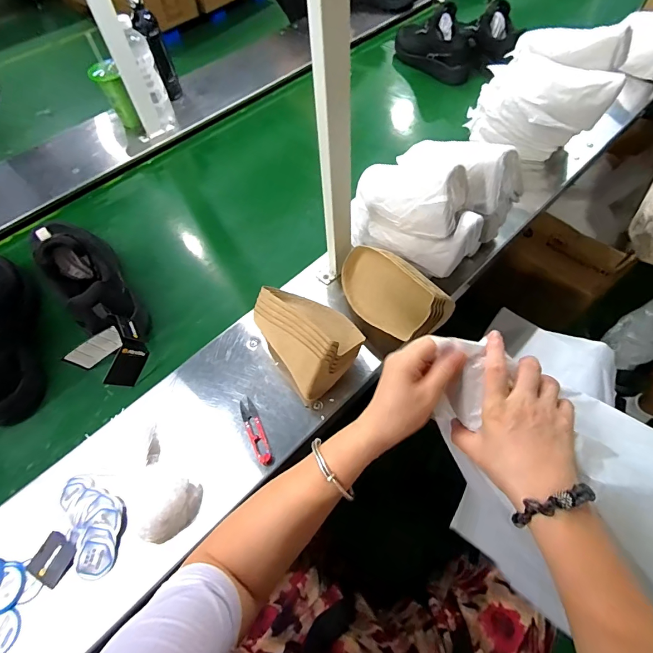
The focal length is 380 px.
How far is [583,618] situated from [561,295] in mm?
1130

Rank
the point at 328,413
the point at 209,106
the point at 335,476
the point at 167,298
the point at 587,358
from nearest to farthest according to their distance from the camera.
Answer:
the point at 335,476 < the point at 328,413 < the point at 167,298 < the point at 587,358 < the point at 209,106

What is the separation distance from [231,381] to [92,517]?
24.9cm

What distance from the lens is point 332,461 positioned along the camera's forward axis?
1.231 ft

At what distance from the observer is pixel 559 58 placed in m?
0.750

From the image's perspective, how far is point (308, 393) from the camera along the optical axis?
1.776ft

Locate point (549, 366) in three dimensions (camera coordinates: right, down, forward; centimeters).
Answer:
(48.5, 8.8, 83.3)

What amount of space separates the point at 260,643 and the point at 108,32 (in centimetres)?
104.6

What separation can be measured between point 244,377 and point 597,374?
2.436 feet

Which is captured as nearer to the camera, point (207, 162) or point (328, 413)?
point (328, 413)

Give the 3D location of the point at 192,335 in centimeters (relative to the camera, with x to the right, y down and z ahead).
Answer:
(-24.0, 1.7, 68.5)

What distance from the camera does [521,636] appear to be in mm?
567

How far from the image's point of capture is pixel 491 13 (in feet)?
3.283

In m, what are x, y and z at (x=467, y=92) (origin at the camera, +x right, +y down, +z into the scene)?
(0.386, -0.638, 1.044)

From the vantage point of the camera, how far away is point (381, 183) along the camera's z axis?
62.3 centimetres

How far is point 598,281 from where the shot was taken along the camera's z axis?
1159mm

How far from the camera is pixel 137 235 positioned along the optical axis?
0.812 m

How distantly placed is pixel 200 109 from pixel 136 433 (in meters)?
0.874

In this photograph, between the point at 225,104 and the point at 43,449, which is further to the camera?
the point at 225,104

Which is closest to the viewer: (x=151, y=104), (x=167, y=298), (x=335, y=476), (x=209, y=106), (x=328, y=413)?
(x=335, y=476)

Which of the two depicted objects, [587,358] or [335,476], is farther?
[587,358]

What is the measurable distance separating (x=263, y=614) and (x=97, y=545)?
0.243 meters

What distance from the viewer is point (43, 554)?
48.8cm
